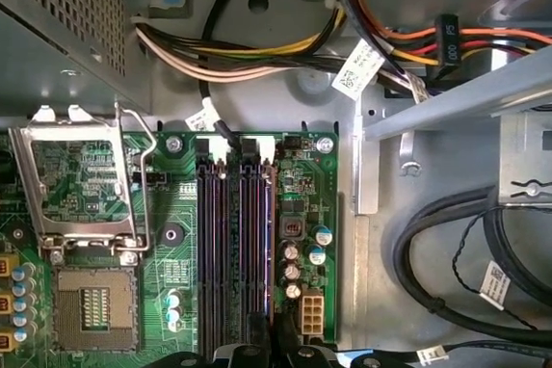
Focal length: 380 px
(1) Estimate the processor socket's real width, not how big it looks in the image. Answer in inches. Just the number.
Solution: 1.5
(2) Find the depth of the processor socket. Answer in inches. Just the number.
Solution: 7.3
